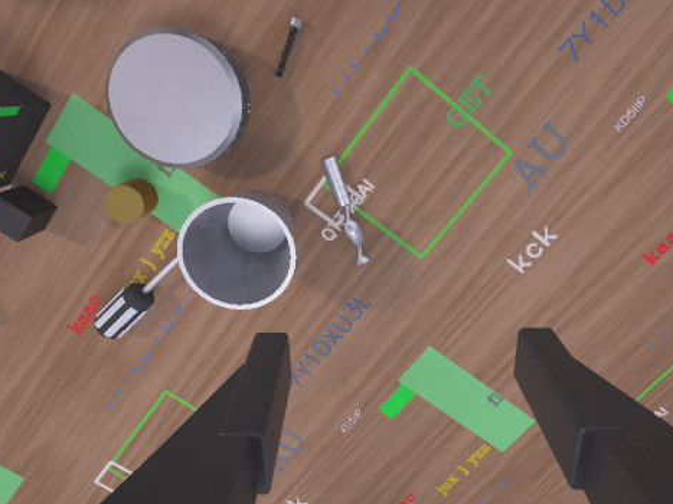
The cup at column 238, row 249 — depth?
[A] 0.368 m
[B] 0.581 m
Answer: A
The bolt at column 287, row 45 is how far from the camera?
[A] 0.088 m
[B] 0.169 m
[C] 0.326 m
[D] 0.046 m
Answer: C
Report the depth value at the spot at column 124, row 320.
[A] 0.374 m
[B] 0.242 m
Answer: A
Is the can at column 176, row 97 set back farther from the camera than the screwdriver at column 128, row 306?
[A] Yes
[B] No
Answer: B
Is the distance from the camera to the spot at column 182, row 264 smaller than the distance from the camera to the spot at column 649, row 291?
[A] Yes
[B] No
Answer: A
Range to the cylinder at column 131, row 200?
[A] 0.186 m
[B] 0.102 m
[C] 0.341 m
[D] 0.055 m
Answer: C
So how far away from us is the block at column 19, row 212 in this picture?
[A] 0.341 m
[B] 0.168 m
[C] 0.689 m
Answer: A
